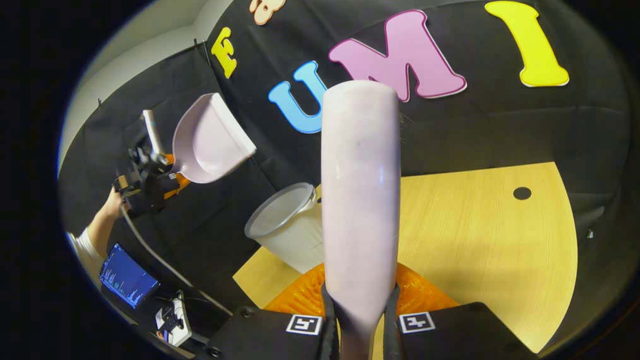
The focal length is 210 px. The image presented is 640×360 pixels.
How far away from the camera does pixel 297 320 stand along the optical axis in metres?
0.07

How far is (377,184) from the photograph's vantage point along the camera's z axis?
0.09 m

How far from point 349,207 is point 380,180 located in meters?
0.02

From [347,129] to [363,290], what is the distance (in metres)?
0.09

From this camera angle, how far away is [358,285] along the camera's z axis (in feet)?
0.28

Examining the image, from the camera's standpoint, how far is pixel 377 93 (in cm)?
8.3

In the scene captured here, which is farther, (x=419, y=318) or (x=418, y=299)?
(x=418, y=299)

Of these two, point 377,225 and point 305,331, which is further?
point 377,225

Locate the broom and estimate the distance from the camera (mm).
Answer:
[360,200], 86 mm

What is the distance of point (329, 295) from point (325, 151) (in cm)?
8.5

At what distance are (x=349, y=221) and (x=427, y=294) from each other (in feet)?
0.21

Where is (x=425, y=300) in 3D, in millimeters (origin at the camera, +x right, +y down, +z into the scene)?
(49, 70, 74)

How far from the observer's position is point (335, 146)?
0.291ft

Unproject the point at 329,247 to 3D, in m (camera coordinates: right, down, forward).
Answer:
(0.004, 0.037, 0.094)

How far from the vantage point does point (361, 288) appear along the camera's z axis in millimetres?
87

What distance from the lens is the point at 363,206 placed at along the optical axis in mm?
85

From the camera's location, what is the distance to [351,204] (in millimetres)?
87

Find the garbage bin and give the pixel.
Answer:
[290, 225]

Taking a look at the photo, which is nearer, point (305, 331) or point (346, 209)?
point (305, 331)
